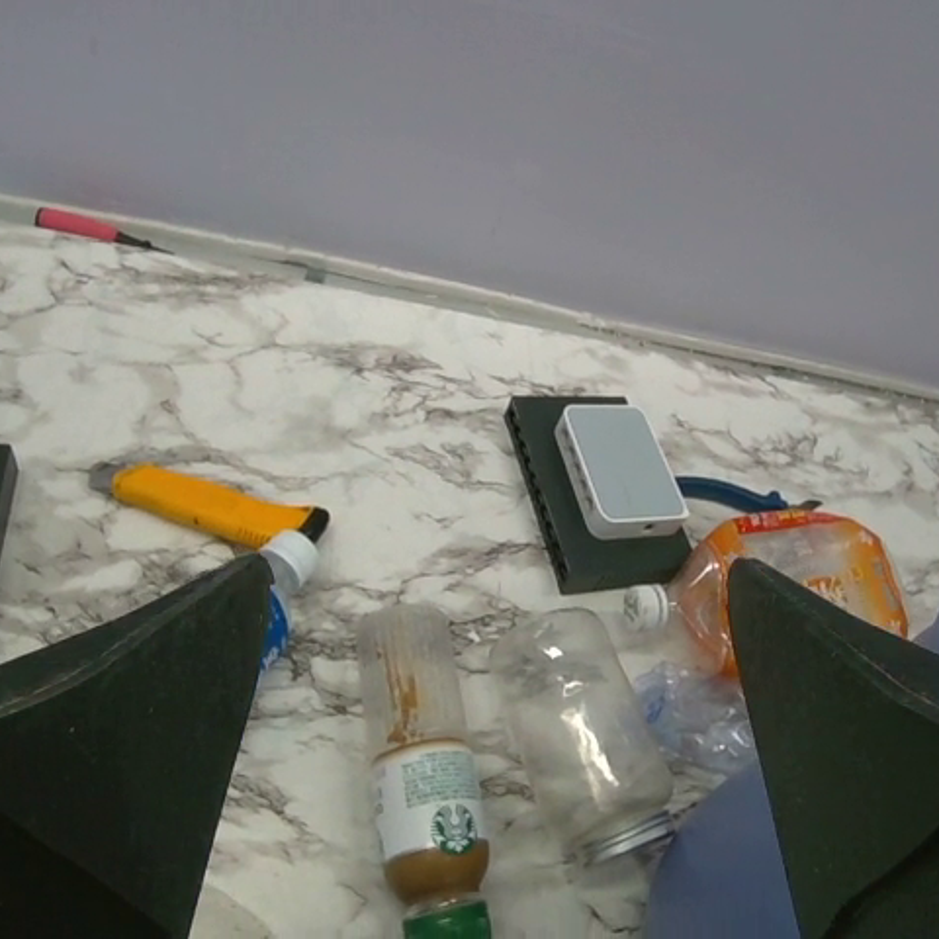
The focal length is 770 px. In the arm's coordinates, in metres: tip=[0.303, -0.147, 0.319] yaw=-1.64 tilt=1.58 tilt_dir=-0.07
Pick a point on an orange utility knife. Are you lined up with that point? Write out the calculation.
Orange utility knife: at (214, 505)
Spot straight below the gripper: (317, 901)
Offset right in the picture: about -0.098 m
Offset up in the picture: about 0.203 m
Picture right, in the arm's axes = (cos(yaw), sin(yaw)) = (cos(-1.64), sin(-1.64)) = (-0.069, -0.998)
Picture up, in the arm's axes = (-sin(yaw), cos(yaw)) = (0.998, -0.069)
Move = offset right * picture right + offset up * picture up = -0.098 * (-0.069, -0.998) + 0.203 * (0.998, -0.069) = (0.209, 0.084) m
Target = tip + move = (0.303, -0.147) + (0.209, 0.084) = (0.512, -0.063) m
Length of the move = sqrt(0.209^2 + 0.084^2) = 0.225 m
Lined up (within 0.02 m)? 0.225 >= 0.02, so no
